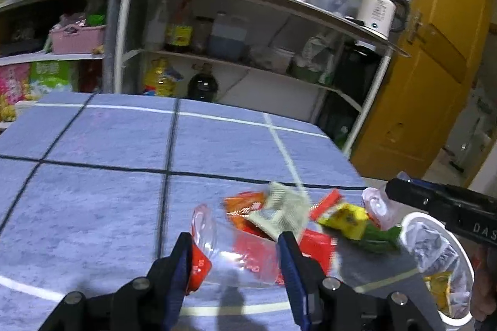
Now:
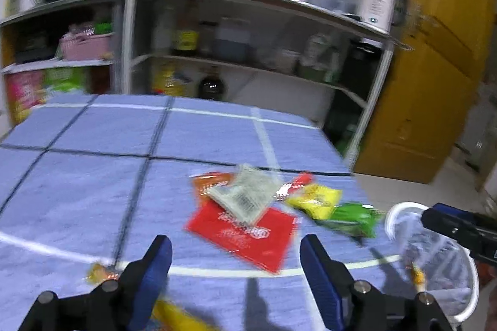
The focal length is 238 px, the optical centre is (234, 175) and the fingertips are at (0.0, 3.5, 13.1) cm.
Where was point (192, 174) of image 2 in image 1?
[220, 194]
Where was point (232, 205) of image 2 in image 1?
[274, 232]
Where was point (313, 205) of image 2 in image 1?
[346, 224]
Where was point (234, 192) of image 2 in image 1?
[275, 217]
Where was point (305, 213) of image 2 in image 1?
[339, 233]
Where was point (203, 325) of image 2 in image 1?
out of view
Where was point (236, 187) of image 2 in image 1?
[277, 211]
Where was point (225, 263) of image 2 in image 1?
[274, 296]
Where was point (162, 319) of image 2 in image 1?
out of view
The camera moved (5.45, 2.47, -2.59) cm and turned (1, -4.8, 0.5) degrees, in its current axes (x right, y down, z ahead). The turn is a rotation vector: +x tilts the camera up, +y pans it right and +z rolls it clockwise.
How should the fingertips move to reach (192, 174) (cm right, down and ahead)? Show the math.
Match in image 1: (220, 194)
Lens distortion: small
With the camera's turn undone = (220, 194) rotated by (-1, 4.8, -0.5) degrees = (240, 198)
Shift in x = 240 - 192 = 48 px
Pixels from centre = 240 - 234 = 6 px
Depth = (focal length * move right - pixels from centre * move ahead) / shift = (238 * 5.45 - 6 * (-2.59)) / 48 = (1297.1 - (-15.54)) / 48 = 1312.64 / 48 = 27.3 cm
Right of the camera = (x - centre x) * depth / focal length = (192 - 234) * 27.3 / 238 = -4.8 cm
Down from the camera = (y - centre y) * depth / focal length = (174 - 175) * 27.3 / 238 = -0.1 cm
From the fingertips = (right, down, depth) - fingertips = (-4.8, -0.1, 27.3) - (0.0, 3.5, 13.1) = (-4.8, -3.6, 14.2) cm
Between the fingers? no
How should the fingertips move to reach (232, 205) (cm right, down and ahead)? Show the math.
Match in image 1: (274, 232)
Lens distortion: small
With the camera's turn undone = (274, 232) rotated by (-1, 4.8, -0.5) degrees = (296, 237)
Shift in x = 296 - 232 = 64 px
Pixels from centre = 296 - 234 = 62 px
Depth = (focal length * move right - pixels from centre * move ahead) / shift = (238 * 5.45 - 62 * (-2.59)) / 64 = (1297.1 - (-160.58)) / 64 = 1457.68 / 64 = 22.8 cm
Right of the camera = (x - centre x) * depth / focal length = (232 - 234) * 22.8 / 238 = -0.2 cm
Down from the camera = (y - centre y) * depth / focal length = (205 - 175) * 22.8 / 238 = 2.9 cm
From the fingertips = (right, down, depth) - fingertips = (-0.2, 2.9, 22.8) - (0.0, 3.5, 13.1) = (-0.2, -0.6, 9.7) cm
Between the fingers? no
